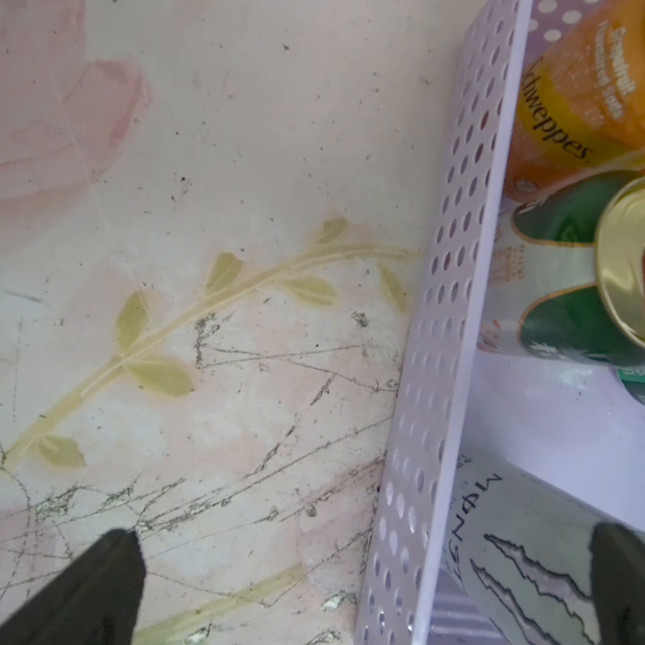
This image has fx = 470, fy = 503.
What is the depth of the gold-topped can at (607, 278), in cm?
14.8
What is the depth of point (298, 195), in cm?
24.0
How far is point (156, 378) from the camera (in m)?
0.22
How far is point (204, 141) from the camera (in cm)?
22.9
